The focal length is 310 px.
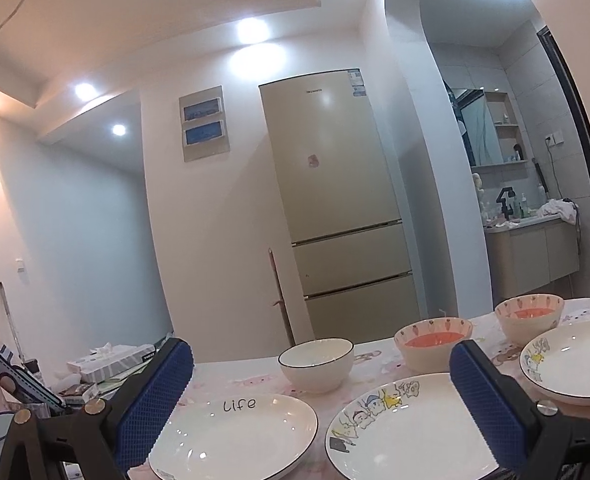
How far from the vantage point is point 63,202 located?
2.339 m

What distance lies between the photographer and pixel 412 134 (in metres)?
1.573

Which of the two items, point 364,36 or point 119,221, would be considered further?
point 119,221

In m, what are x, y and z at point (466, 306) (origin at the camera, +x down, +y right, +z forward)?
(0.351, 0.910, 1.419)

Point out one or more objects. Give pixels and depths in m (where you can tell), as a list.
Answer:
- plain white bowl [316, 363]
- tissue box [114, 358]: 0.523 m

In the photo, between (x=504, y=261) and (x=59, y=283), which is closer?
(x=504, y=261)

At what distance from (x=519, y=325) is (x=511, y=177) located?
6.712ft

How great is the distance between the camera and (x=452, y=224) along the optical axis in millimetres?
1425

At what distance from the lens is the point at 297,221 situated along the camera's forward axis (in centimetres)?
137.5

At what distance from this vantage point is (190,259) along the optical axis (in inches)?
74.30

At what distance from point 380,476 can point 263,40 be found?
2.406m

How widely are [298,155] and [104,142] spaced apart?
2.453 meters

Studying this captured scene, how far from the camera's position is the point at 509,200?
1.752 metres

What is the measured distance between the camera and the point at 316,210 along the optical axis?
1.372m

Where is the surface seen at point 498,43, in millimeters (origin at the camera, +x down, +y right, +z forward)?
(-1720, 1684, 1783)

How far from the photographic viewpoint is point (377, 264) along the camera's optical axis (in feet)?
4.449

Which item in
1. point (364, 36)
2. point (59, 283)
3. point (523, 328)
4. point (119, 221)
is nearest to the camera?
point (523, 328)

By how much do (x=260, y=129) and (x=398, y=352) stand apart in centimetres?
171.6
